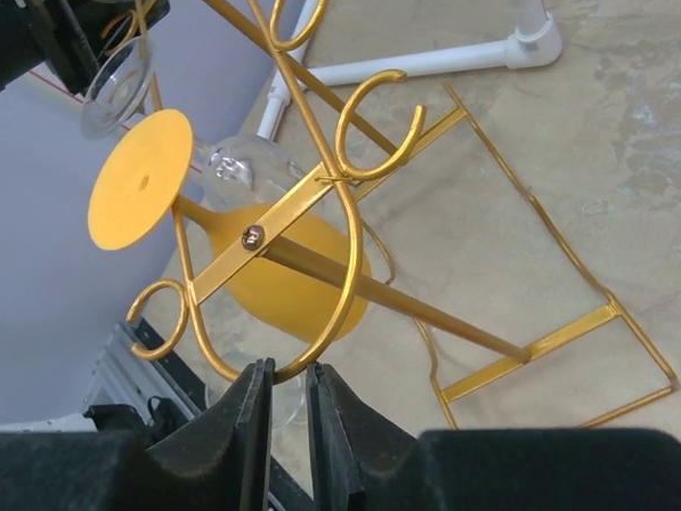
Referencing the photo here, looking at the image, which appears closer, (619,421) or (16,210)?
(619,421)

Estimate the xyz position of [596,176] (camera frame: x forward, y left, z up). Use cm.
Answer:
(45.2, -22.2, 6.9)

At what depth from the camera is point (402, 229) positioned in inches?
21.51

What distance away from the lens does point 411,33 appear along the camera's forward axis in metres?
0.638

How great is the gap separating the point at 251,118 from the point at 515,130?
424mm

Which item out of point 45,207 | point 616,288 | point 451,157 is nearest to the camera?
point 616,288

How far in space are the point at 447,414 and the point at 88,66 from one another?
398 millimetres

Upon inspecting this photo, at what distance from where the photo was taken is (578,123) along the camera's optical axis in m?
0.476

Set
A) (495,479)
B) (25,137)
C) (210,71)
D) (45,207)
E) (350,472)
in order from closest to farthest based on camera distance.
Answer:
(495,479), (350,472), (25,137), (45,207), (210,71)

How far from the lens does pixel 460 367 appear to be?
0.460 meters

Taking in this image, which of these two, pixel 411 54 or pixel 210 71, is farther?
pixel 210 71

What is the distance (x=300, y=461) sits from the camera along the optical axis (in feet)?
1.710

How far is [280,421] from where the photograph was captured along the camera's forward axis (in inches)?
21.80

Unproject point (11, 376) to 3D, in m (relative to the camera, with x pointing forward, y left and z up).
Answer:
(0.694, 0.492, -0.182)

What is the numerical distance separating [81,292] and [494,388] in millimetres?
606

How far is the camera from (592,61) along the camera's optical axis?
1.604 feet

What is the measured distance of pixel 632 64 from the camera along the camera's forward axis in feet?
1.531

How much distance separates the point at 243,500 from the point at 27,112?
69.6 cm

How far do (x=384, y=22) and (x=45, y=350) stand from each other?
686 millimetres

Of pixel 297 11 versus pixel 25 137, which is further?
pixel 297 11

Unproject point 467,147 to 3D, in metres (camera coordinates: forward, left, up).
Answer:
(0.535, -0.131, 0.113)

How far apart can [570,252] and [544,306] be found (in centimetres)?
5.0

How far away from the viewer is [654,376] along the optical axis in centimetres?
37.9
